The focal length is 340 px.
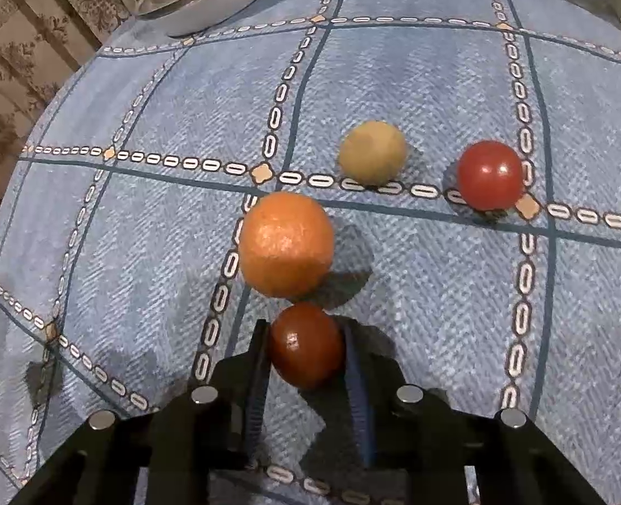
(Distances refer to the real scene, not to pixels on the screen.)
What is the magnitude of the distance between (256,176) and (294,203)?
0.183ft

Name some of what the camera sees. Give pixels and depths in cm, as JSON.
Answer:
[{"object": "bright red round fruit", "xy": [490, 173], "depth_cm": 11.3}, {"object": "small yellow-green round fruit", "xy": [373, 152], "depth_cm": 13.2}, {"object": "small dark red round fruit", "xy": [306, 343], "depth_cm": 10.9}, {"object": "big round orange fruit", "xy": [286, 252], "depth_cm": 11.6}]

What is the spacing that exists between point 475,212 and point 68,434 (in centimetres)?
25.3

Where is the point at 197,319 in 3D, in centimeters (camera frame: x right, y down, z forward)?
(-5.2, 3.1, 15.0)

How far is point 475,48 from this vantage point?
154 mm

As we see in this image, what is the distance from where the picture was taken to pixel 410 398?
3.17 inches

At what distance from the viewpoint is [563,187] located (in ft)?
0.395

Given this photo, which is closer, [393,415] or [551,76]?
[393,415]

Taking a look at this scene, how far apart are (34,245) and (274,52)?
22.8 centimetres

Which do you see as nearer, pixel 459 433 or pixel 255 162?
pixel 459 433

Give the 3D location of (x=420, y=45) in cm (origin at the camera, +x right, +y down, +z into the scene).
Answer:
(6.5, -12.0, 16.5)

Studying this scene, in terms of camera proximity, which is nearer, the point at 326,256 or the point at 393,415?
the point at 393,415

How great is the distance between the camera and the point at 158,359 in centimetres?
14.9

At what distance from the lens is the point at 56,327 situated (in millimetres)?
175

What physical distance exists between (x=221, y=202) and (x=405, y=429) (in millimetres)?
136

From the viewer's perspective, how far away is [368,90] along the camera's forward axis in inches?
6.39

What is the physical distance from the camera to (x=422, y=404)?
0.256 ft

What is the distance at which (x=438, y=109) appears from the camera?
0.148 metres
